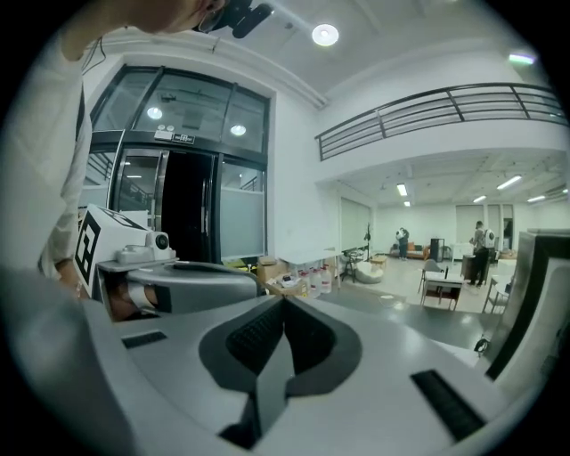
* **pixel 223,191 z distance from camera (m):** 2.15
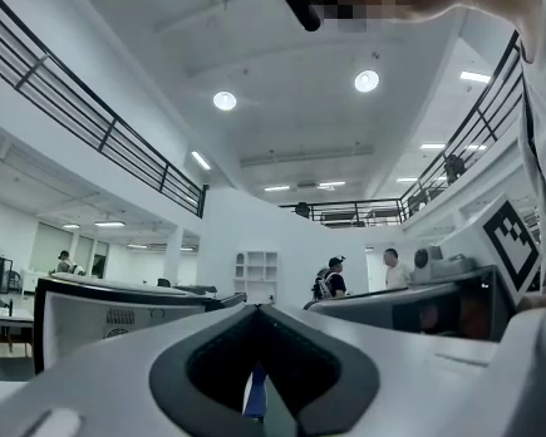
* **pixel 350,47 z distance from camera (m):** 3.30
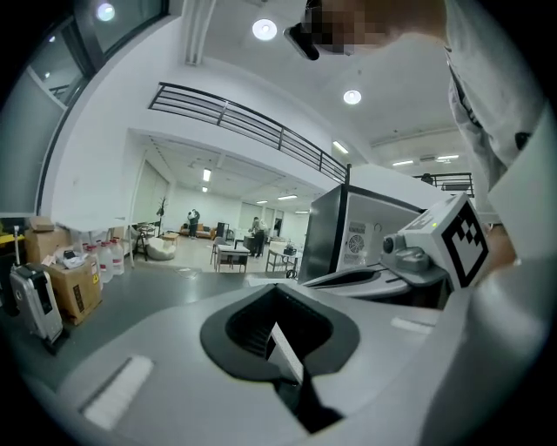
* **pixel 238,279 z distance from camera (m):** 2.34
